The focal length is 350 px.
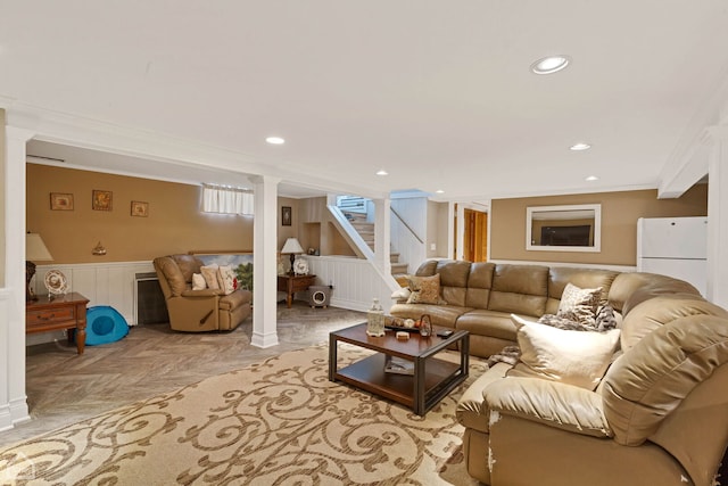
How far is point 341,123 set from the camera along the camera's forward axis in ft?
8.42

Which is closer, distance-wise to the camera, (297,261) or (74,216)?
(74,216)

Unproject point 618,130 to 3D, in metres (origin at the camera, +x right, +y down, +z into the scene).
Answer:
(1.92, -0.85, 2.64)

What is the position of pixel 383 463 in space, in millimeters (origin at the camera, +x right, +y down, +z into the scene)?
(113, 1257, 1994)

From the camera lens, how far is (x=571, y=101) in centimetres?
210

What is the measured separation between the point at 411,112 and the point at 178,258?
13.5ft

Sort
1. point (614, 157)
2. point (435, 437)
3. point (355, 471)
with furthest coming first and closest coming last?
point (614, 157) > point (435, 437) > point (355, 471)

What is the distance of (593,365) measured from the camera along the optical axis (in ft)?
6.01

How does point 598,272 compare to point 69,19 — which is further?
point 598,272

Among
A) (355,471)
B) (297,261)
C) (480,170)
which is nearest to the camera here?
(355,471)

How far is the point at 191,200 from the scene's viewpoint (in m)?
5.48

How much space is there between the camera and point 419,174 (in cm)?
455

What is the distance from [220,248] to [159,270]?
130 cm

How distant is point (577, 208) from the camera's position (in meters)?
5.66

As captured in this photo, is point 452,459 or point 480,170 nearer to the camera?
point 452,459

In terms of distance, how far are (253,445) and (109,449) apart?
839 mm

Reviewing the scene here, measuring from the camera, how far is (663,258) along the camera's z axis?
13.3ft

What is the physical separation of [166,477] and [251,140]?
2463 millimetres

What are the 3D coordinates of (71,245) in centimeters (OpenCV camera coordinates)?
(-364, 3, 436)

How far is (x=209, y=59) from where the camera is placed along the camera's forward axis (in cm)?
167

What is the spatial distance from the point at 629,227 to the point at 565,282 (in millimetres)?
2216

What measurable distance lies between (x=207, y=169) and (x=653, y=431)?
381cm

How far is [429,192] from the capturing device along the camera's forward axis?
6441mm
